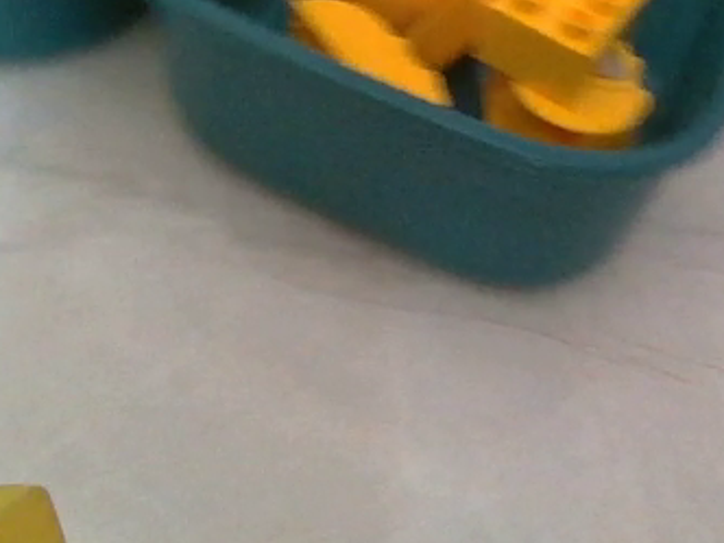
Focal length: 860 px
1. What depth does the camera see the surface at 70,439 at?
19.9 centimetres.
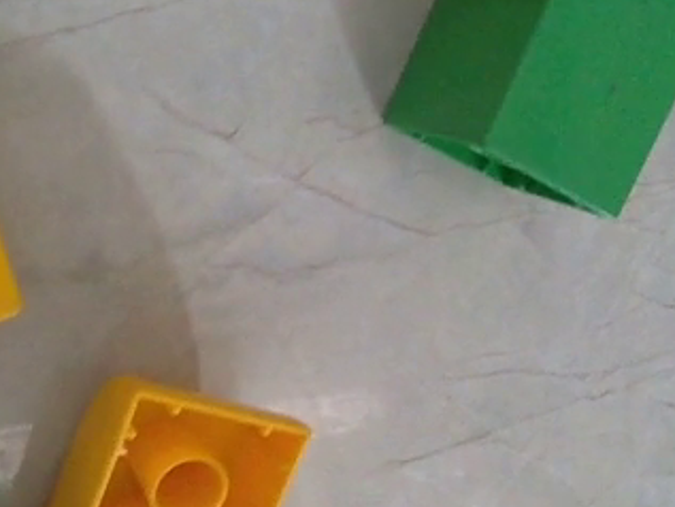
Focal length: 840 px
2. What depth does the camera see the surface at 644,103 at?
13.6 centimetres.
